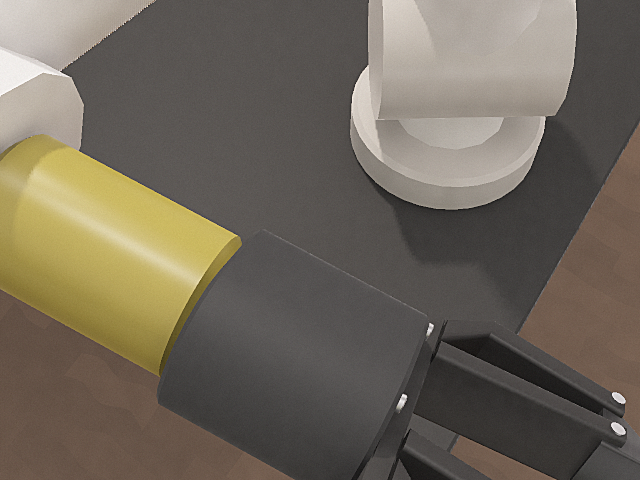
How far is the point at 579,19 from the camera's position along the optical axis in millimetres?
694

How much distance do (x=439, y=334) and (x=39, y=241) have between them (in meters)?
0.118

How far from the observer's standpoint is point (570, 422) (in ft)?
0.802

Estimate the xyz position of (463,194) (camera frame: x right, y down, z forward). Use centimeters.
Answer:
(9.6, -3.1, 57.7)

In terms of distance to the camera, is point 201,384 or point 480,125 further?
point 480,125

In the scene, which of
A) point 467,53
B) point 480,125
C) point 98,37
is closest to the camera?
point 98,37

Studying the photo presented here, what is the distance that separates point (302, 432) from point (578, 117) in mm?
494

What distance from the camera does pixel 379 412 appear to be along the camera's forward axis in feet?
0.679

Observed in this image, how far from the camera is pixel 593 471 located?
0.249m

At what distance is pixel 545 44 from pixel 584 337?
1.173 metres

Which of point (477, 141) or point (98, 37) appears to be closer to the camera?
point (98, 37)

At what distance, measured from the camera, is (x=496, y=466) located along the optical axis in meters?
1.452

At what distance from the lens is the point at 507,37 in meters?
0.490

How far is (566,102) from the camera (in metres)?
0.649

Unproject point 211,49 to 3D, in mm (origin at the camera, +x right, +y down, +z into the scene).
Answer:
(-85, -149, 673)

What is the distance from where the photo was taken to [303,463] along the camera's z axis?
0.214m

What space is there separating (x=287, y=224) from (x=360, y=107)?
9.6cm

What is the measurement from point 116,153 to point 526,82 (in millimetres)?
291

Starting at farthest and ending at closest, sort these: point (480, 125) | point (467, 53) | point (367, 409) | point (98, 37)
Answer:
point (480, 125)
point (467, 53)
point (98, 37)
point (367, 409)

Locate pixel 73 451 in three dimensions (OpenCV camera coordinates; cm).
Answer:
(-41.7, 35.8, 145.7)

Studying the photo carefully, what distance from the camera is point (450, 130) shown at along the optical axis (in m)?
0.565

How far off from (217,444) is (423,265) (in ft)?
3.225

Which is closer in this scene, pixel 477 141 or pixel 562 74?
pixel 562 74
